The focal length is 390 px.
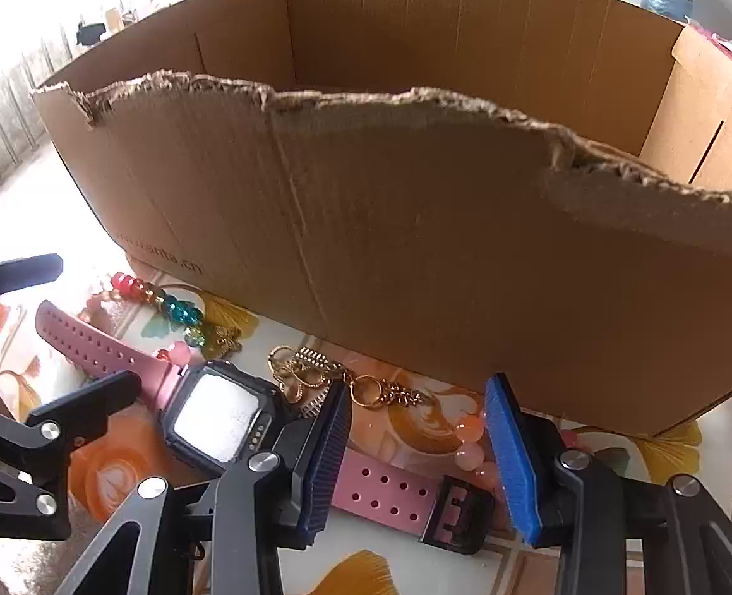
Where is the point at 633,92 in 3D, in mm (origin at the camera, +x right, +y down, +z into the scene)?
(186, -149, 200)

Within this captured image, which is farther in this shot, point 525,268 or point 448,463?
point 448,463

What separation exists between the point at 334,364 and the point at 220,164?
9.0cm

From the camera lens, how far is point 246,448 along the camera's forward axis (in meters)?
0.120

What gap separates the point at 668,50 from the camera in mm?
160

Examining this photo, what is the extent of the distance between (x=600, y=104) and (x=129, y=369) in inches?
13.16

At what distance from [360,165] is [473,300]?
44 millimetres

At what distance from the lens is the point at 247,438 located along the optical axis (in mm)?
122

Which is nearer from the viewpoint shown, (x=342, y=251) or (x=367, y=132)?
(x=367, y=132)

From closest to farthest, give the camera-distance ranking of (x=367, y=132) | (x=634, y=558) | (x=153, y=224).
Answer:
(x=367, y=132) < (x=634, y=558) < (x=153, y=224)

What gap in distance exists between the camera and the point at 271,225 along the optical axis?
104 millimetres

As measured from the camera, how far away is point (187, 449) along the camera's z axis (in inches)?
4.76

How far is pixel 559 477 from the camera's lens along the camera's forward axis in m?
0.068

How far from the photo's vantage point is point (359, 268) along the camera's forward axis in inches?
4.05

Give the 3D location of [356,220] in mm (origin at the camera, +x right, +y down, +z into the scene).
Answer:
(-2, -17, 87)

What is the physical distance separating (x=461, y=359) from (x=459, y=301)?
32 mm

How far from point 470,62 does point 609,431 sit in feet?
0.866

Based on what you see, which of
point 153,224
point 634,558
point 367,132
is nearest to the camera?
point 367,132

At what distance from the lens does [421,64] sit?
26.5 cm

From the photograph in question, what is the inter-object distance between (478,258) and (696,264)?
46mm

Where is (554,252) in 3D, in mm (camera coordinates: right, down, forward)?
(36, -9, 68)

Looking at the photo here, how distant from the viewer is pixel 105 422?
0.118 m

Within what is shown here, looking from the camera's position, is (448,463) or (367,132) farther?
(448,463)
